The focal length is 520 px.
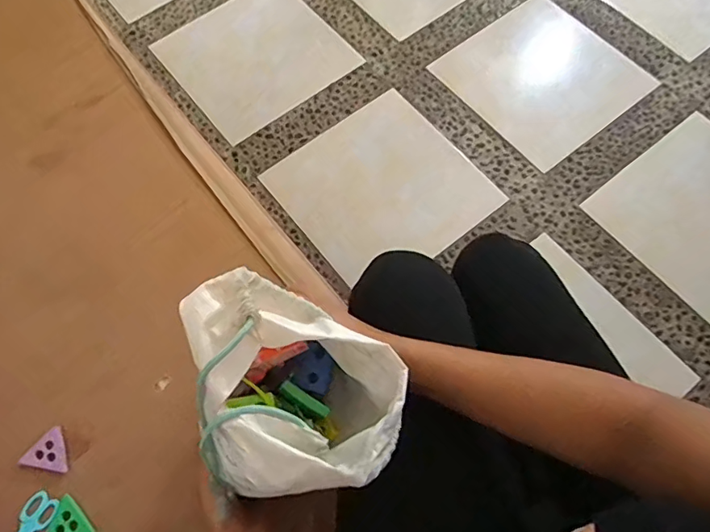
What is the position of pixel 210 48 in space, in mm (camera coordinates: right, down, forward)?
(-367, -554, 1326)

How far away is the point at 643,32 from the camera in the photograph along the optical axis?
1336 millimetres

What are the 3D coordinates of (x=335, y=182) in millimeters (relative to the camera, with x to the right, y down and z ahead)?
(-44, -186, 1157)

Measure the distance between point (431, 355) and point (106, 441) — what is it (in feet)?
1.37

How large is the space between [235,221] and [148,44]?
881mm

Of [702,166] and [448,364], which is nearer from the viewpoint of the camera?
[448,364]

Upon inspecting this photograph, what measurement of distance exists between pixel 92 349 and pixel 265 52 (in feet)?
3.12

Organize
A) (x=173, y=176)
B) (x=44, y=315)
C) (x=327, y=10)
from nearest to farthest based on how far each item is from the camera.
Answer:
(x=44, y=315) → (x=173, y=176) → (x=327, y=10)

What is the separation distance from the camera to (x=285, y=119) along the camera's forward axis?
123.5 cm

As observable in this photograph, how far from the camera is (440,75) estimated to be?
4.265ft

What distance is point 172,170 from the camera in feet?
2.49

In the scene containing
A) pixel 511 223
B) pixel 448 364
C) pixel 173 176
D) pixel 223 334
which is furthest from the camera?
pixel 511 223

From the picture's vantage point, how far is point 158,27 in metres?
1.39

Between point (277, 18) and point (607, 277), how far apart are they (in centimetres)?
104.0

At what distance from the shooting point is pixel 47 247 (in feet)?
2.33

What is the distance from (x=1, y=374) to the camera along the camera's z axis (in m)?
0.62

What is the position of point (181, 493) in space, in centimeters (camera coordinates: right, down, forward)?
(-20.6, 27.0, 61.8)

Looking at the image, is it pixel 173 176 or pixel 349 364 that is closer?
pixel 349 364

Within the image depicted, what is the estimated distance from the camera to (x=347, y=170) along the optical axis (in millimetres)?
1155

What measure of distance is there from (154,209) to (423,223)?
0.61 meters

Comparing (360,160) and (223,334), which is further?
(360,160)

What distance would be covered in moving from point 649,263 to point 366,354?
0.89 meters

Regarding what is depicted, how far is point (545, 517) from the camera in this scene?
1.701 ft
